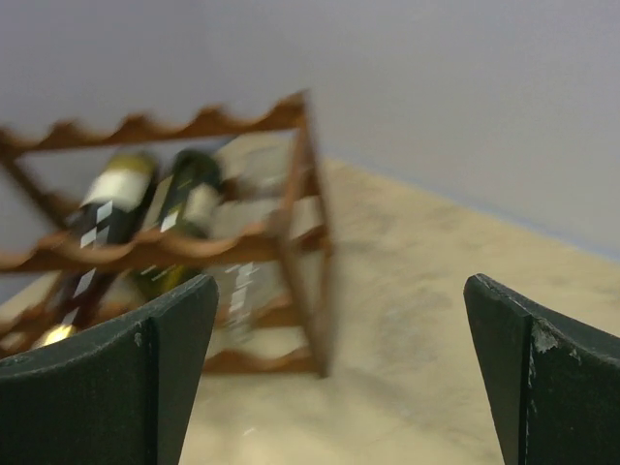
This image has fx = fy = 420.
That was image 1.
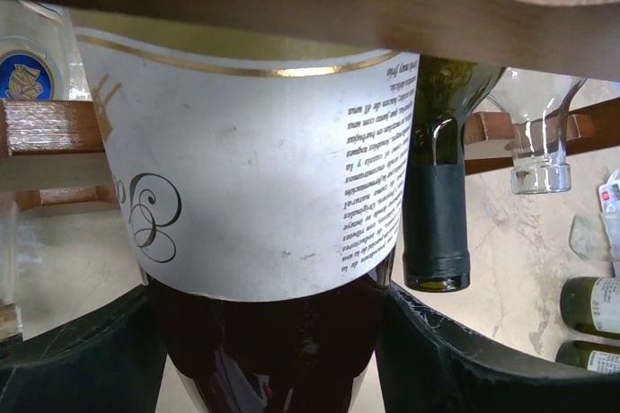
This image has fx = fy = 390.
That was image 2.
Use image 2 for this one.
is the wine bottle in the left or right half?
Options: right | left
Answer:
right
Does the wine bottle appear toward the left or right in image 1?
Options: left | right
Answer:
left
